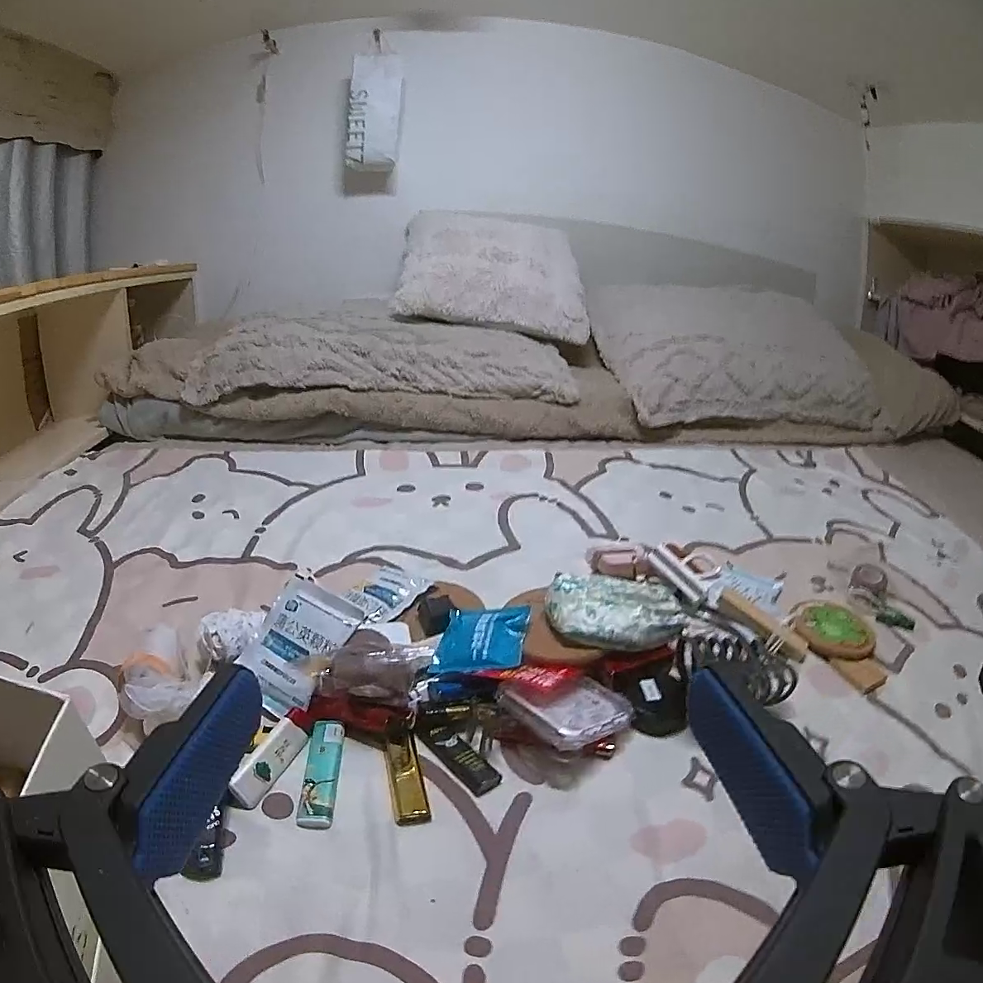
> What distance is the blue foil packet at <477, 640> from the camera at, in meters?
Around 0.349 m
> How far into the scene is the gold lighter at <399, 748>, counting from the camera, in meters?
Around 0.298 m
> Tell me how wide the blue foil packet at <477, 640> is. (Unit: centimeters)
Around 6.1 cm
